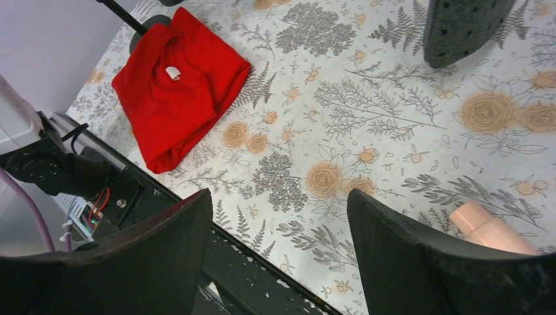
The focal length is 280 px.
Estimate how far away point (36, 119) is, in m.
0.354
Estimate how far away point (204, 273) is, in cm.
34.1
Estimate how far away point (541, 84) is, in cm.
25.9
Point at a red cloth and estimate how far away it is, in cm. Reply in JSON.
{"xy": [174, 109], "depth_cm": 41.9}
